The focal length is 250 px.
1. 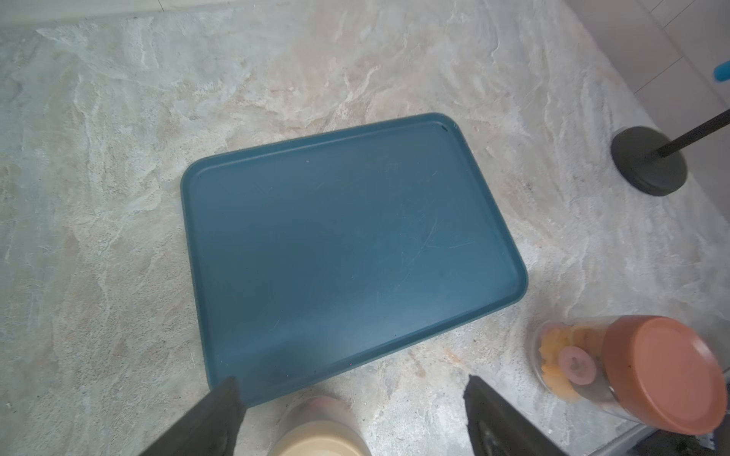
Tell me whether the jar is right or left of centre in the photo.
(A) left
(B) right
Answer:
B
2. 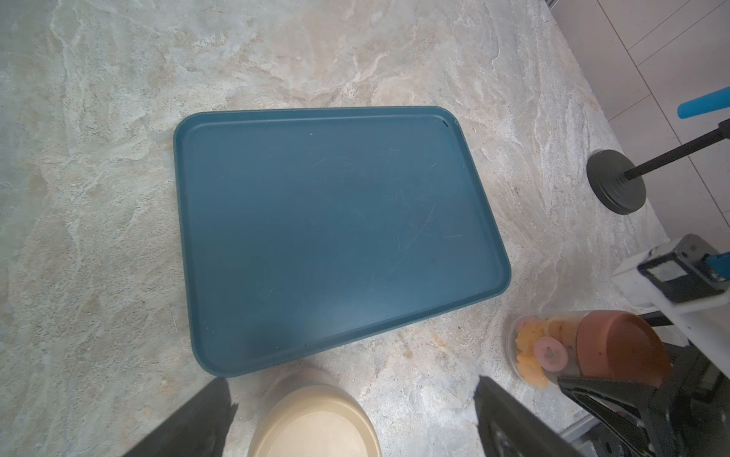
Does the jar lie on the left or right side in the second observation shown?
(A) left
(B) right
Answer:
B
